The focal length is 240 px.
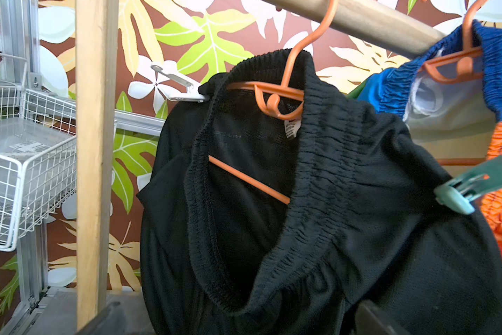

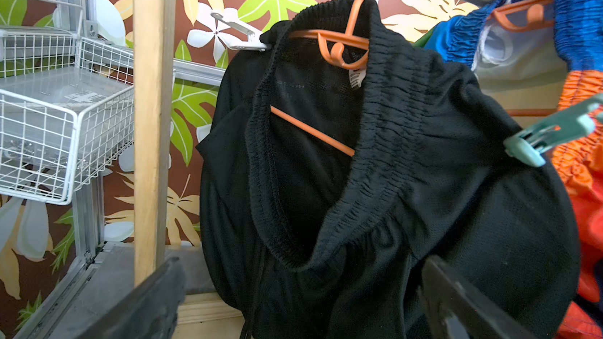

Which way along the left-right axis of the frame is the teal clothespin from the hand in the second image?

right

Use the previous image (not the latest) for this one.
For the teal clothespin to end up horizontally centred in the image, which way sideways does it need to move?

left

